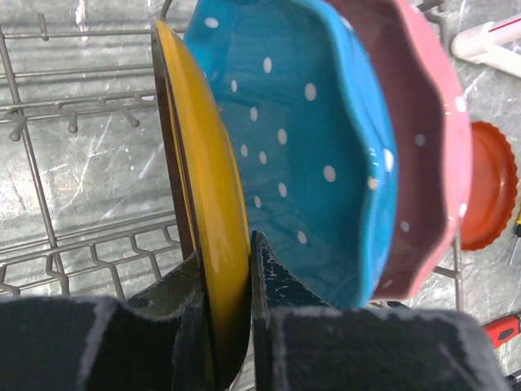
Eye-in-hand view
**Seen from the wrist camera, is moving the blue plate at column 278, row 50 toward the pink scalloped plate at column 419, row 83 a move to the right or to the left?**
Right.

**Would the fingertips undershoot the level of the blue plate at column 278, row 50 were the gripper moved 5 centimeters forward along its axis?**
Yes.

